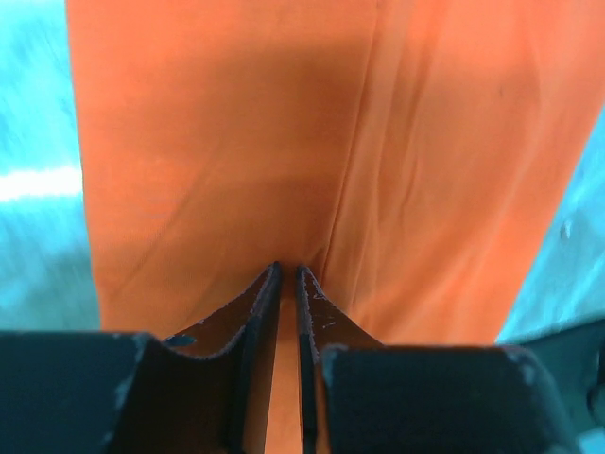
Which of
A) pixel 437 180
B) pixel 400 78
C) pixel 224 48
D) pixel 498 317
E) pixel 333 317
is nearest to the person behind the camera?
pixel 333 317

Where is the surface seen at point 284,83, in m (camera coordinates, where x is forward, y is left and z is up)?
(0.126, 0.006, 0.050)

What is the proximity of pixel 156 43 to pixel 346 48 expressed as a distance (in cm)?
6.2

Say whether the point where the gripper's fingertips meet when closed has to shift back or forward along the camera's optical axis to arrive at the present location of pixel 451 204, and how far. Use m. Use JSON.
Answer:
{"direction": "forward", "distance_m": 0.020}

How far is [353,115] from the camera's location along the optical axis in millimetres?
138

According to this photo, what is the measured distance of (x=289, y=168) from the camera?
0.453 ft

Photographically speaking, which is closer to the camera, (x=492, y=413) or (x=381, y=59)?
(x=492, y=413)

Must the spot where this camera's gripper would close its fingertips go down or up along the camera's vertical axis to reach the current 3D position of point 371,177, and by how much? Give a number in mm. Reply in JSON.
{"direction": "up", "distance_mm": 39}

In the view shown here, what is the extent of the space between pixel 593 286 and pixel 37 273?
0.30 meters

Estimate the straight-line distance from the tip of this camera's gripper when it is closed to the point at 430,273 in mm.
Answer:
76

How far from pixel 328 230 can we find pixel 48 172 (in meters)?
0.10

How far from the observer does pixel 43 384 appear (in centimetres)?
3.1

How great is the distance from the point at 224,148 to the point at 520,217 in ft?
0.50

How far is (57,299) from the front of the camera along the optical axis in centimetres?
13.0

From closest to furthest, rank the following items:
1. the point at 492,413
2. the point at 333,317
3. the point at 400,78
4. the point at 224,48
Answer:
the point at 492,413
the point at 333,317
the point at 224,48
the point at 400,78

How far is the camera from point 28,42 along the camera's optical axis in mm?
100

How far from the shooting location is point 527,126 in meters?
0.17

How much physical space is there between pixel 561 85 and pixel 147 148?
0.574 feet

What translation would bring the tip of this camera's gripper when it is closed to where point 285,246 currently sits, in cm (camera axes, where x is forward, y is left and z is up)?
(0.0, 0.1, 1.1)

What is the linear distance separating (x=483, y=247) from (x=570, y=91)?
8.0 centimetres

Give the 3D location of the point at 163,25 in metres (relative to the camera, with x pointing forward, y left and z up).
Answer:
(0.108, 0.041, 0.060)

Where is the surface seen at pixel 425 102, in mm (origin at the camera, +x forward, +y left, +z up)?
(146, -50, 50)

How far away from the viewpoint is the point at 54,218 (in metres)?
0.12

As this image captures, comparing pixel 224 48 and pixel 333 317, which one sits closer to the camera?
pixel 333 317

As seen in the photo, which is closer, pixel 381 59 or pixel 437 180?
pixel 381 59

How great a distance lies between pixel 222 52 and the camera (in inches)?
4.56

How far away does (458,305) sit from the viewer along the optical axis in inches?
7.74
